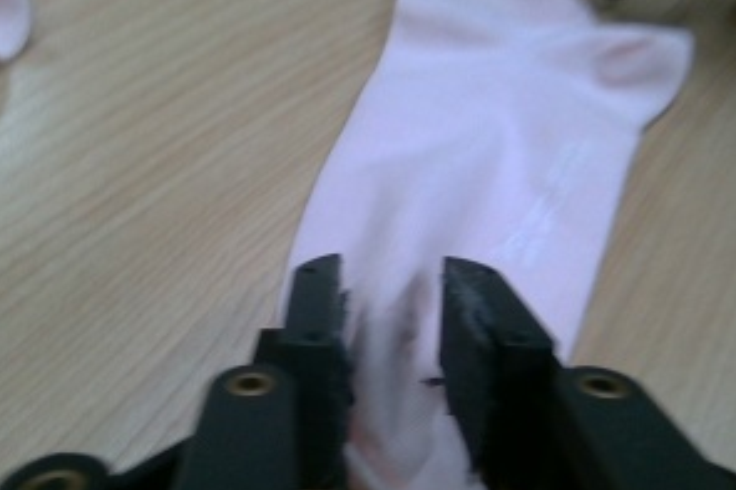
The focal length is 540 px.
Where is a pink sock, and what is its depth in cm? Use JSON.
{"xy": [515, 93], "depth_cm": 16.2}
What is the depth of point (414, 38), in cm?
17.2
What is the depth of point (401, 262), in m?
0.109
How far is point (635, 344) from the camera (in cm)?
13.0
